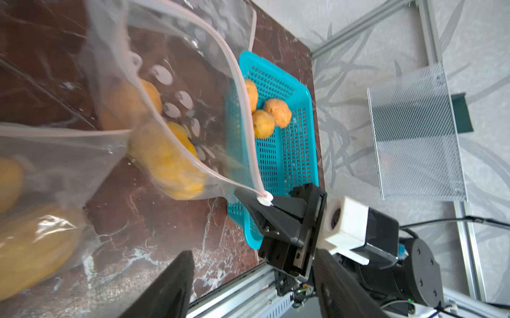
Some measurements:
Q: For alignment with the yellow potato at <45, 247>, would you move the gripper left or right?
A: Left
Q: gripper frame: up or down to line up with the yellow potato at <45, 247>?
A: Down
